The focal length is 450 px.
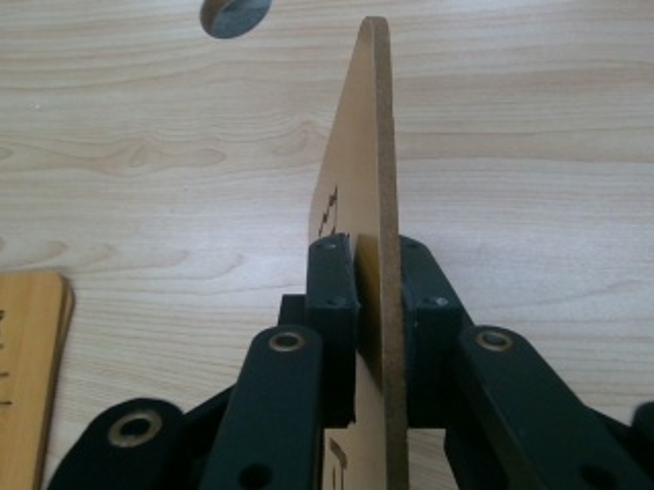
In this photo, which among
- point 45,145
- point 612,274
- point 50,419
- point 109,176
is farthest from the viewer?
point 45,145

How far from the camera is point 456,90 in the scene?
0.732ft

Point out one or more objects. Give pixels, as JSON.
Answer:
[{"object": "board", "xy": [366, 131]}]

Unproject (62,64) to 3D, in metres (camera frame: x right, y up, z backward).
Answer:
(-0.185, 0.126, -0.308)

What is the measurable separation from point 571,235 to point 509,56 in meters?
0.096

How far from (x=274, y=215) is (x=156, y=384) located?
0.106m

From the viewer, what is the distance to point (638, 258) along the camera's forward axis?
18.2 centimetres

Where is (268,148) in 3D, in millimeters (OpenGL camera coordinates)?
(-32, 53, -245)

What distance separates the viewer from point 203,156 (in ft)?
0.836

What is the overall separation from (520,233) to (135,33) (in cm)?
27.3

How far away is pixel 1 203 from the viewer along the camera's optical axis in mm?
289

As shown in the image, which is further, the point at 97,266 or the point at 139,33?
the point at 139,33

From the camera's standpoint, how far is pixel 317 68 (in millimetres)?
249

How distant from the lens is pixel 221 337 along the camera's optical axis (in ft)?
0.732

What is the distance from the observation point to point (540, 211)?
0.197m

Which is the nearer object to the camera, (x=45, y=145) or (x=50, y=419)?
(x=50, y=419)

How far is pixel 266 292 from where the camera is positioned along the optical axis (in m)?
0.223

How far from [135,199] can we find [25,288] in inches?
3.19
